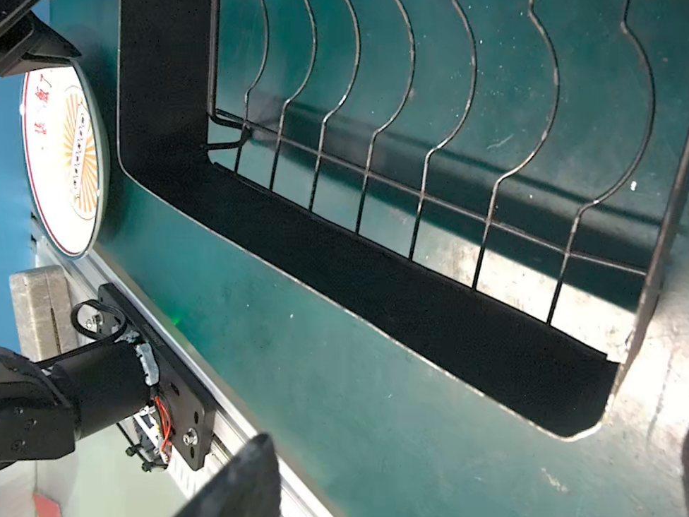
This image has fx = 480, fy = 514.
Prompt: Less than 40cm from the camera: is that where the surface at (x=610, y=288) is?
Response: Yes

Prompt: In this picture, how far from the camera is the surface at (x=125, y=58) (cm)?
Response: 28.5cm

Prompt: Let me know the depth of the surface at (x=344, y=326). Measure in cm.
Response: 31.1cm

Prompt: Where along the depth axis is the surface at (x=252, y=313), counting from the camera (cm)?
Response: 38.7cm

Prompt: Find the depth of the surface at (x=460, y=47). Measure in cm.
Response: 20.1cm

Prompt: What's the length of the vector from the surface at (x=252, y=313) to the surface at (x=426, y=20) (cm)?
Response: 24.6cm

